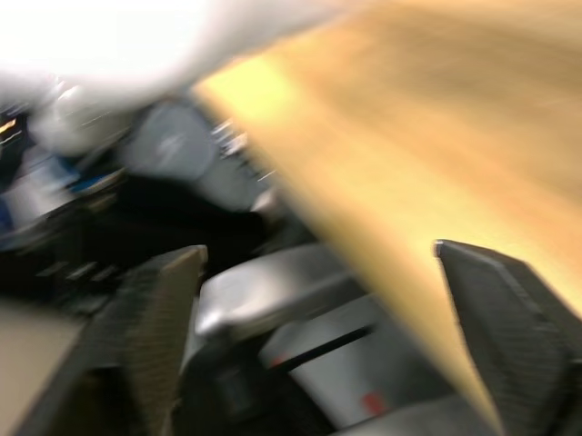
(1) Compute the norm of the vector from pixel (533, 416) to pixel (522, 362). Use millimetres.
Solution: 9
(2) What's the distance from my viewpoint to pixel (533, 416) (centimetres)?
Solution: 6.4
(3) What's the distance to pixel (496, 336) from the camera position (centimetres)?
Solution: 7.3
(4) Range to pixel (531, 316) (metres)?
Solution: 0.063
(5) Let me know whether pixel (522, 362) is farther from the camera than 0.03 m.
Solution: Yes
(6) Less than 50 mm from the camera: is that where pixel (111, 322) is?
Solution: No
